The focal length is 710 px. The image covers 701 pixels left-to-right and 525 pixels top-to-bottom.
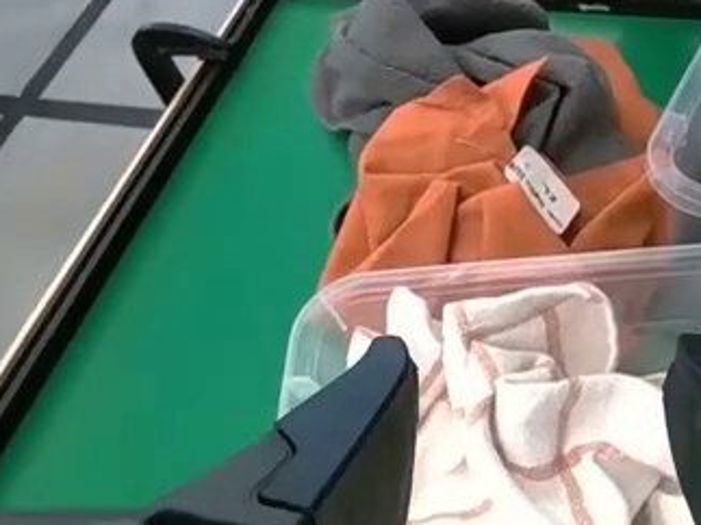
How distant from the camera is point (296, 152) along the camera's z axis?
58.6 cm

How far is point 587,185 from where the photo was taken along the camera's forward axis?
0.424m

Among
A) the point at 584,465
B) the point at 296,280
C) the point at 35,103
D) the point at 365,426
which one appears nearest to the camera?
the point at 365,426

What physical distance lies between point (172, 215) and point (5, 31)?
2.141 meters

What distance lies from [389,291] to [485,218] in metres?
0.083

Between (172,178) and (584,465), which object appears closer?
(584,465)

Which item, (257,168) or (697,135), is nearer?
(697,135)

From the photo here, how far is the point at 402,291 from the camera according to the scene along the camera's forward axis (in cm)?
30.9

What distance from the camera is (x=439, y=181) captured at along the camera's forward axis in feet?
1.287

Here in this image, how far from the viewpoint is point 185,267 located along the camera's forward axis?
0.549m

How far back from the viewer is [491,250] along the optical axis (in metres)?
0.364

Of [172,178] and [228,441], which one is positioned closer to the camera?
[228,441]

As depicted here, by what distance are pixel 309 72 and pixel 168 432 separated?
33.1 cm

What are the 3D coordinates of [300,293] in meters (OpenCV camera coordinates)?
(-0.033, 0.022, 0.509)

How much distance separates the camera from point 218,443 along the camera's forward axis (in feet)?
1.518

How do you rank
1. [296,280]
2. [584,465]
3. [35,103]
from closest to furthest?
[584,465]
[296,280]
[35,103]

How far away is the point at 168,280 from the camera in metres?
0.547

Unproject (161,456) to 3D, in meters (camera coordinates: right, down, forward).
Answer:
(-0.115, 0.122, 0.468)

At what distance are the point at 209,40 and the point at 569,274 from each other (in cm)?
45.7

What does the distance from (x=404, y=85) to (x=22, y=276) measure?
61.11 inches

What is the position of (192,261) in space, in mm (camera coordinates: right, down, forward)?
(-114, -1, 550)

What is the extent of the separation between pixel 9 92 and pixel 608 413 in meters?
2.271

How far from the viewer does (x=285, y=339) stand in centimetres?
49.1
